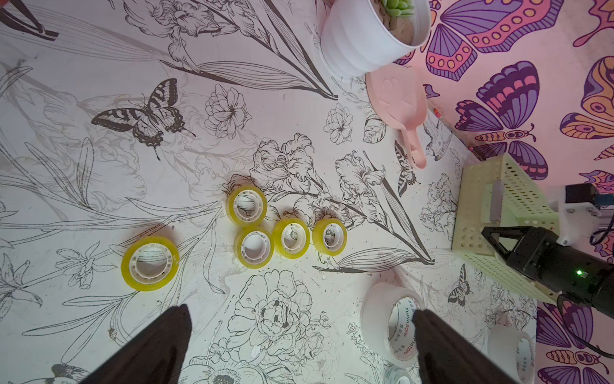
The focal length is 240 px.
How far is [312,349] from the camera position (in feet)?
1.032

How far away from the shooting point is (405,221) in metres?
0.426

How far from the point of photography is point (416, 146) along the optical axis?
0.415 meters

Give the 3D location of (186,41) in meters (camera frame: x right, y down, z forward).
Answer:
(-0.143, -0.168, 0.274)

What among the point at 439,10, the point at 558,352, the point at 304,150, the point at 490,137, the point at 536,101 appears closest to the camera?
the point at 304,150

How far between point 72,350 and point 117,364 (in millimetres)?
219

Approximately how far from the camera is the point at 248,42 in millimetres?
313

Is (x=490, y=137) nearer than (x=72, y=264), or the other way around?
(x=72, y=264)

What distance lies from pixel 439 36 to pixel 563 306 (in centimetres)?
74.8

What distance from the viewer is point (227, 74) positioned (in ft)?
0.966

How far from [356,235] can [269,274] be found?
148 millimetres

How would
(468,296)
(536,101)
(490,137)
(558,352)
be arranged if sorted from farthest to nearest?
(558,352)
(490,137)
(468,296)
(536,101)

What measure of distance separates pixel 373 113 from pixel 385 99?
33 mm

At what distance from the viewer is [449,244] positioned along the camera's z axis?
1.580 feet

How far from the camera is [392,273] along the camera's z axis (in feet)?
1.297

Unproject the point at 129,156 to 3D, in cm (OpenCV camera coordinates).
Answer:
(-18.1, -3.4, 23.6)

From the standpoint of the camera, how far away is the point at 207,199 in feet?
0.886

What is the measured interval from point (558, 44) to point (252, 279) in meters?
0.531

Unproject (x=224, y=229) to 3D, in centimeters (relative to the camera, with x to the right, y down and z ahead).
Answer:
(-9.7, 4.0, 27.6)

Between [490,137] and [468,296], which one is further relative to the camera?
[490,137]

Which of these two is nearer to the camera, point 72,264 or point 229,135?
point 72,264

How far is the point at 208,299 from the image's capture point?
0.260 m

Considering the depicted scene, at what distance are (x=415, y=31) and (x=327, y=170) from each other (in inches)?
8.59
